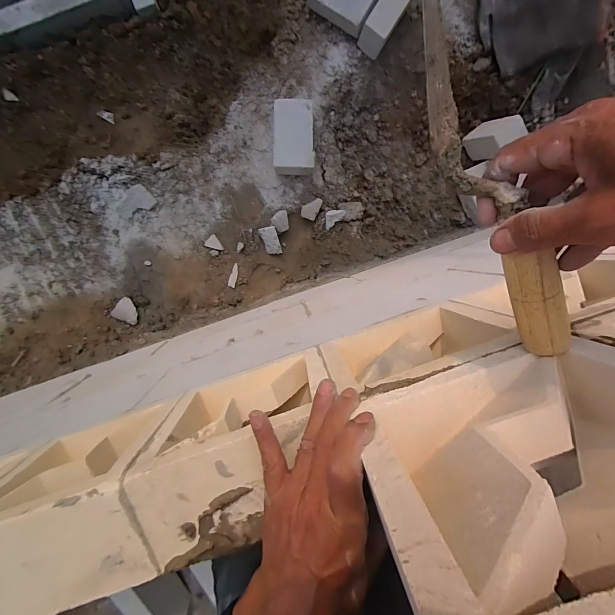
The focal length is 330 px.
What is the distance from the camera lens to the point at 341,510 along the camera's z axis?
22.2 cm

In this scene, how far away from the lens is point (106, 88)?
3.456 ft

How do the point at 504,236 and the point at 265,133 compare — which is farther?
the point at 265,133

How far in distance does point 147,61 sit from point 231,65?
0.271 m

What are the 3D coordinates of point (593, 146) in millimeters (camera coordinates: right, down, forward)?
(138, -78, 161)

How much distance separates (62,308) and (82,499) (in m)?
0.883

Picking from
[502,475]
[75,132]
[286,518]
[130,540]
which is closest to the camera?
[502,475]

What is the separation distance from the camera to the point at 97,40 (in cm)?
100.8

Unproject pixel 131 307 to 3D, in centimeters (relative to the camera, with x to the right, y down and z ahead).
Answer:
(-53.1, 0.0, 99.3)

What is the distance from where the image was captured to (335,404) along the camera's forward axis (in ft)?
0.877

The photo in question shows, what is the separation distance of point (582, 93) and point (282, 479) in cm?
142.1

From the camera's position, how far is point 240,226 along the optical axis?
1021 mm

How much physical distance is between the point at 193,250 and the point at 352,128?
61.8 centimetres

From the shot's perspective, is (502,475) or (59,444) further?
(59,444)

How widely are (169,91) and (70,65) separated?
301mm

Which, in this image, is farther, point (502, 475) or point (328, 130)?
point (328, 130)

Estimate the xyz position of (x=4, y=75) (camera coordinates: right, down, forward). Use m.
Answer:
(-0.919, -0.702, 0.984)

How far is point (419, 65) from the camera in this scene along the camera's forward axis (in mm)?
1008

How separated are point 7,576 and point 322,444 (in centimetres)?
29.3

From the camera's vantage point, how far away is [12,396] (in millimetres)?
860

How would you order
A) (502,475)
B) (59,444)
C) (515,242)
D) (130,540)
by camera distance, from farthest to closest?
1. (59,444)
2. (130,540)
3. (515,242)
4. (502,475)

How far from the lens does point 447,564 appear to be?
0.442 ft

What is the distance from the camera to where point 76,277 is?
0.960 metres
